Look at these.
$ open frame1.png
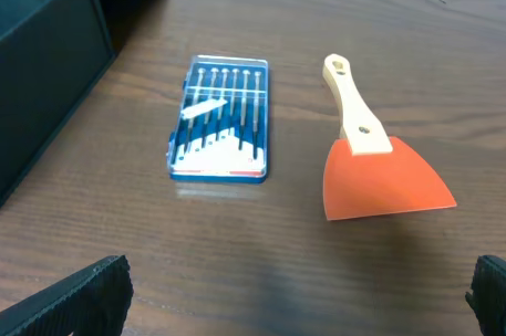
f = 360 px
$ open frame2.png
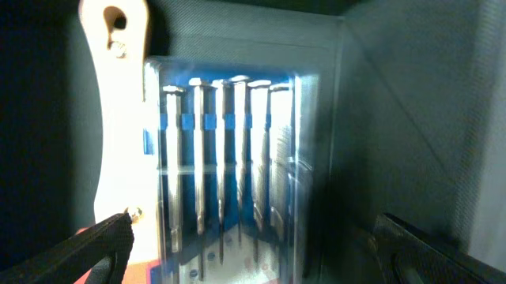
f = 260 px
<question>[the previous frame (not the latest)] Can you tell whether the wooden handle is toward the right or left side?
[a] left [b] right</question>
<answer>b</answer>
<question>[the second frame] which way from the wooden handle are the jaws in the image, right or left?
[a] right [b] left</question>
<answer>a</answer>
